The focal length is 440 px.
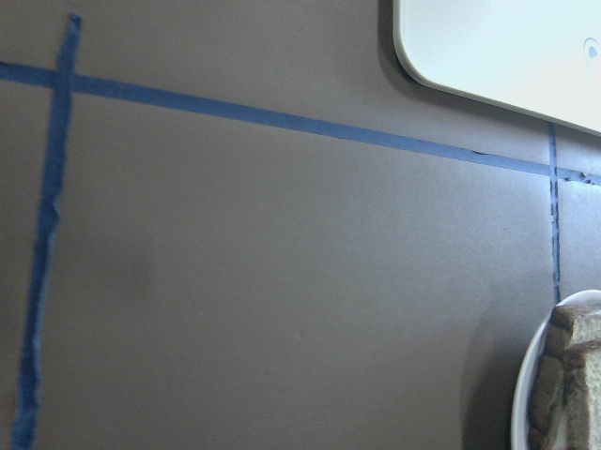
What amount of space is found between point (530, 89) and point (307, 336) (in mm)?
307

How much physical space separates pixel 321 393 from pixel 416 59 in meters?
0.25

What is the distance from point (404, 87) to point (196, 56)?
0.16m

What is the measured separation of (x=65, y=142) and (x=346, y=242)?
180 mm

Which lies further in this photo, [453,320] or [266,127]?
[453,320]

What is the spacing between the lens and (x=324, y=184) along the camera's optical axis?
0.975 ft

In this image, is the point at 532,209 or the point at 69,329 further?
the point at 532,209

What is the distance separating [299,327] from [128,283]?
4.23 inches

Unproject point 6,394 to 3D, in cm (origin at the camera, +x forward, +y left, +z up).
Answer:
(20.9, 14.2, -8.0)

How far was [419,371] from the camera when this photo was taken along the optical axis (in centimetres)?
32.0

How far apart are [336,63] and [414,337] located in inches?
8.11

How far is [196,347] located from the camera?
25.0 centimetres

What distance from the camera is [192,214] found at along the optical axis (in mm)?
256

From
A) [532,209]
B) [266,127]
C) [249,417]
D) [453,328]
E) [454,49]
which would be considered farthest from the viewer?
[532,209]

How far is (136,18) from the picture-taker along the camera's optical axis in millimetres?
252

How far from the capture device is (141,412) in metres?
0.23

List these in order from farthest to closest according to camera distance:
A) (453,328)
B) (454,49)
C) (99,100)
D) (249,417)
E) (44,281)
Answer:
(454,49) > (453,328) > (249,417) > (99,100) > (44,281)

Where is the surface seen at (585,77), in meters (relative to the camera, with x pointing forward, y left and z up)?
(0.443, -0.290, 0.154)

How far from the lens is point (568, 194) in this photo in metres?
0.41

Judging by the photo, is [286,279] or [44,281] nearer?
[44,281]

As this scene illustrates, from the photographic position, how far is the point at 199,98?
0.859 feet

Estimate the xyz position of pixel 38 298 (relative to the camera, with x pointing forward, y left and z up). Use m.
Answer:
(0.217, 0.130, -0.035)

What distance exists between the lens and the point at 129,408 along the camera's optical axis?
23.2 cm
